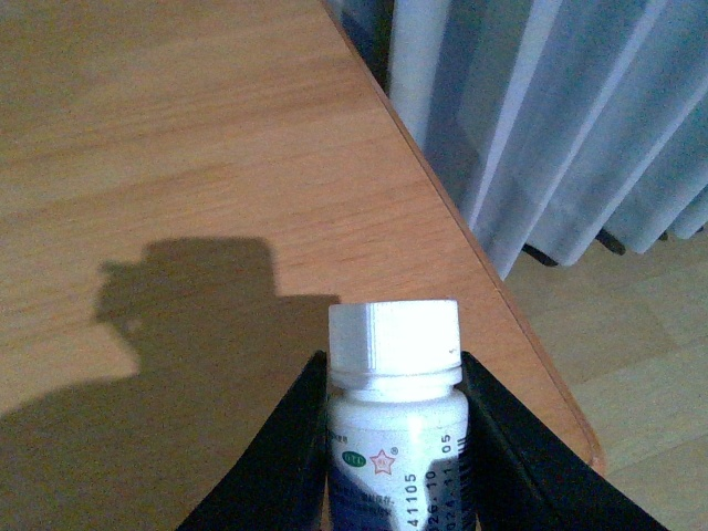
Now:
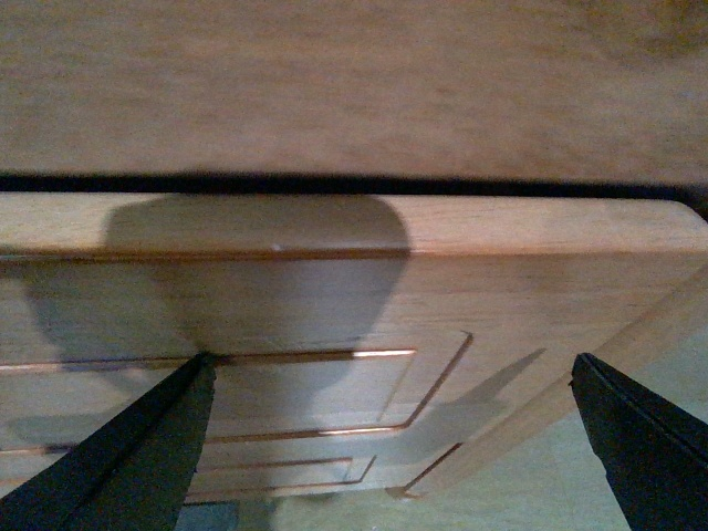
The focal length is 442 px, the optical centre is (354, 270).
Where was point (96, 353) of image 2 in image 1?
out of view
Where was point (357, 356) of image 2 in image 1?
out of view
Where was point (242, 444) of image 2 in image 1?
out of view
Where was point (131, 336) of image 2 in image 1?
out of view
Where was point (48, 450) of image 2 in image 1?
out of view
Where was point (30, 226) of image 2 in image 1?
out of view
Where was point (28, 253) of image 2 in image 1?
out of view
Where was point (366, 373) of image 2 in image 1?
out of view
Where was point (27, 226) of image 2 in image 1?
out of view
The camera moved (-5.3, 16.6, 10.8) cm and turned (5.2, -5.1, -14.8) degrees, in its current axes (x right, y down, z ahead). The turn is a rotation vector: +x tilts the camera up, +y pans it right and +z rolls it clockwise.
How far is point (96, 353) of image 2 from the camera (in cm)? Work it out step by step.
In image 1: out of view, so can't triangulate
Estimated depth: about 9.2 cm
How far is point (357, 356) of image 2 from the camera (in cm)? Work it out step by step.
In image 1: out of view, so can't triangulate
Estimated depth: about 10.5 cm
